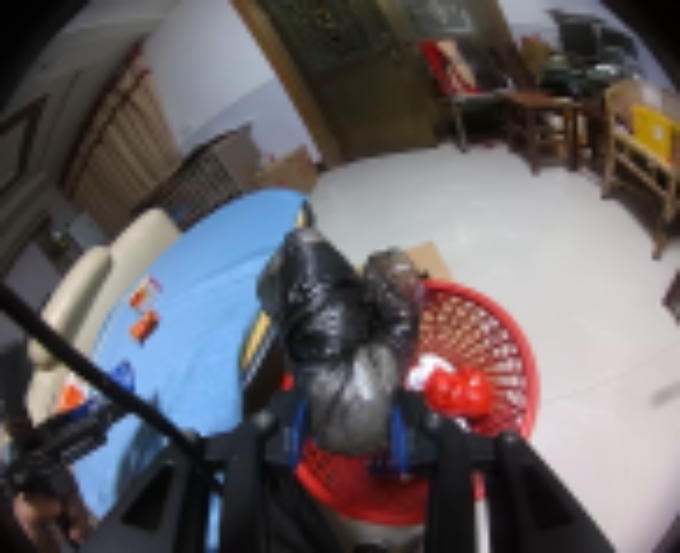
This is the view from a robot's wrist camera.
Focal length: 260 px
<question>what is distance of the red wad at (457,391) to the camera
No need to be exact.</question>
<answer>25 cm</answer>
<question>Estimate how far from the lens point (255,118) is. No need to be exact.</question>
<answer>202 cm</answer>
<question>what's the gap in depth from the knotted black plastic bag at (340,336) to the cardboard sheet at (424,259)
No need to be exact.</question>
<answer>36 cm</answer>
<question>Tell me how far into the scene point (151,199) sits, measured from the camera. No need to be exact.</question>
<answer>194 cm</answer>
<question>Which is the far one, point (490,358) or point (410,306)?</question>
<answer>Point (490,358)</answer>
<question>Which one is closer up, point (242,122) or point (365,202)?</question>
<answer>Point (365,202)</answer>
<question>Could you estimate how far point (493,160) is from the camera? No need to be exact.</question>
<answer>145 cm</answer>
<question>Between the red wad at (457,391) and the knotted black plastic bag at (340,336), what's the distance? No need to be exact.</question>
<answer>19 cm</answer>
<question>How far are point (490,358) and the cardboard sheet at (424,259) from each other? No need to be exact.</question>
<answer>27 cm</answer>
